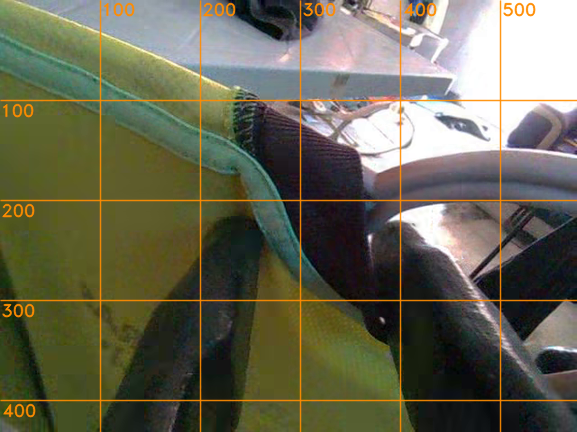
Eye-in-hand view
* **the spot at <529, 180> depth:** 7.1 cm
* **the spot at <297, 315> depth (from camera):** 10.2 cm
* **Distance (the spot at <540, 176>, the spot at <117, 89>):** 9.3 cm
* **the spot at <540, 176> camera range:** 7.0 cm
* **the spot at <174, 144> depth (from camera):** 8.6 cm
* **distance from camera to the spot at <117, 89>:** 8.6 cm
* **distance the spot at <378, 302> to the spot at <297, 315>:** 2.7 cm
